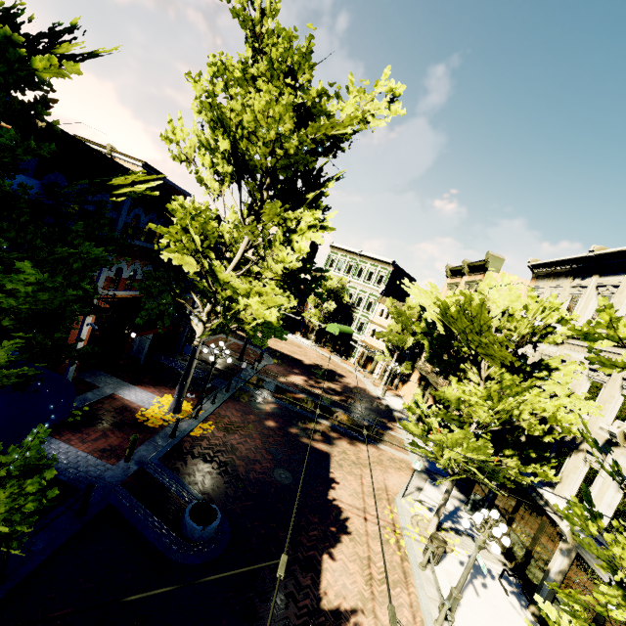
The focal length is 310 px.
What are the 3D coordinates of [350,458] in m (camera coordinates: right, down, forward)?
(2.06, 7.94, 17.11)

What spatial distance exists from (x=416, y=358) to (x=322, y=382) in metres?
13.1

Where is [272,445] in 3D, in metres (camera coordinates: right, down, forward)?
(-1.99, 6.49, 15.33)

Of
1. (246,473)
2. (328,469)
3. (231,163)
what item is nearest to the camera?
(231,163)

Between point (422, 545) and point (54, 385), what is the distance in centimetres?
1362

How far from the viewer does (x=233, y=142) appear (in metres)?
10.7

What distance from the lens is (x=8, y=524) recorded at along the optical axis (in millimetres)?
4422

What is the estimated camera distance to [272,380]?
23922mm

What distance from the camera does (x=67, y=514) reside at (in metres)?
8.15

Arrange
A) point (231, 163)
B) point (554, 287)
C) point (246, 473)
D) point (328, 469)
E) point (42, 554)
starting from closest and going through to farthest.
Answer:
point (42, 554)
point (231, 163)
point (246, 473)
point (328, 469)
point (554, 287)

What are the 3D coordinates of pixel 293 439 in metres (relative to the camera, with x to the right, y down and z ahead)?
(-1.02, 6.75, 16.67)

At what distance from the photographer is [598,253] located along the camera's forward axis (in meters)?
14.3

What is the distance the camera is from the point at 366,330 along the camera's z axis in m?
41.1

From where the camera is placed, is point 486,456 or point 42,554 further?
point 486,456

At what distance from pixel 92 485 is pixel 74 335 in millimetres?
7471

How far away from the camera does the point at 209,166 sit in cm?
1386

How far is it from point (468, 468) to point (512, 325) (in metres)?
5.61

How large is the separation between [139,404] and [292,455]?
747cm

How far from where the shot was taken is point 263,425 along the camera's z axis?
1683 cm

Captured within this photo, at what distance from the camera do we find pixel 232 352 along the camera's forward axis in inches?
1040

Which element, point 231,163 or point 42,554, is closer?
point 42,554

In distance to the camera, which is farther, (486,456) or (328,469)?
(328,469)

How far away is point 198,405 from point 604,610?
14.8m
